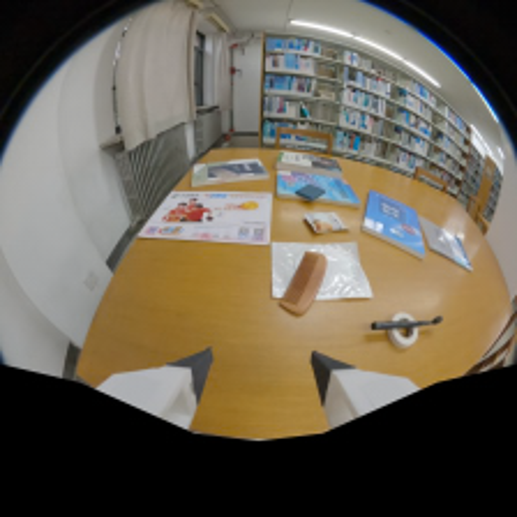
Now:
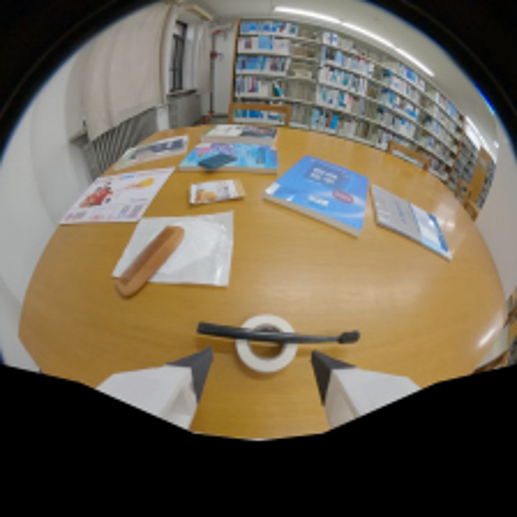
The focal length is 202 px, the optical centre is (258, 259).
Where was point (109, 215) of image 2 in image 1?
[225, 235]
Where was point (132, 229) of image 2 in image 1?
[268, 252]
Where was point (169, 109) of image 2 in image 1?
[195, 125]
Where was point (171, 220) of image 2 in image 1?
[305, 246]
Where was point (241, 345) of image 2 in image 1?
[395, 331]
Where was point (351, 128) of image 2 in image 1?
[372, 148]
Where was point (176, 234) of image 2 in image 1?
[320, 259]
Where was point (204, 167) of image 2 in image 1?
[301, 197]
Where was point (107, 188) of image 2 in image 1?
[196, 204]
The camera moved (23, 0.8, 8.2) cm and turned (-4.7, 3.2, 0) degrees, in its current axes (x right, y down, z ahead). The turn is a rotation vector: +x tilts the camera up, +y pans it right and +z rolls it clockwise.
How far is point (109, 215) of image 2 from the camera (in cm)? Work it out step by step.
In image 1: (225, 235)
Lens distortion: too large to triangulate
Depth by eye ≈ 34.3 cm
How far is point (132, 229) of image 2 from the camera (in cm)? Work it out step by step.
In image 1: (268, 252)
Lens distortion: too large to triangulate
Depth by eye ≈ 31.7 cm
